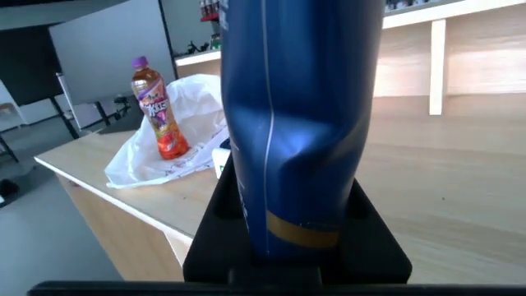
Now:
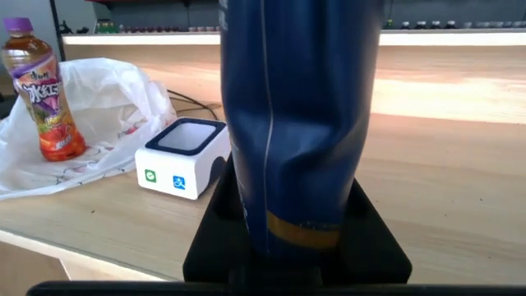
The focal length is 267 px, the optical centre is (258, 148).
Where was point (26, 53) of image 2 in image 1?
[144, 81]
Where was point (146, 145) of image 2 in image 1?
[220, 146]
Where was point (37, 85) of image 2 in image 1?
[152, 104]
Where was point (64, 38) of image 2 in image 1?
[176, 61]
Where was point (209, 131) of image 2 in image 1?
hidden
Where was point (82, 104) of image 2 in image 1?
[188, 112]
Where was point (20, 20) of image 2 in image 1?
[140, 58]
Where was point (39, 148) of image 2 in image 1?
[158, 149]
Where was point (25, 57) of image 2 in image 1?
[144, 85]
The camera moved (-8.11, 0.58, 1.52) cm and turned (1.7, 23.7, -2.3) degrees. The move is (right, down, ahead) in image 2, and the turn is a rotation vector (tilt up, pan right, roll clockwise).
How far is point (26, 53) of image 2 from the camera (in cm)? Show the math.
Same point in image 1: (144, 81)
Lens distortion: small
Without the rotation = (144, 81) rotated by (-1.7, -23.7, 2.3) degrees = (-20, 60)
Disparity in x = -20 - 26 = -46 px
Pixels from centre = -20 - 258 = -278 px
Depth = (focal length * move right - pixels from centre * move ahead) / disparity = (267 * (-8.11) - (-278) * 1.52) / (-46) = (-2165.37 - (-422.56)) / (-46) = -1742.81 / (-46) = 37.9 cm
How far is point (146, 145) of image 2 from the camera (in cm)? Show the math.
Same point in image 1: (220, 146)
Lens distortion: small
Without the rotation = (220, 146) rotated by (-1.7, -23.7, 2.3) degrees = (92, 150)
Disparity in x = 92 - 146 = -54 px
Pixels from centre = 92 - 258 = -166 px
Depth = (focal length * move right - pixels from centre * move ahead) / disparity = (267 * (-8.11) - (-166) * 1.52) / (-54) = (-2165.37 - (-252.32)) / (-54) = -1913.05 / (-54) = 35.4 cm
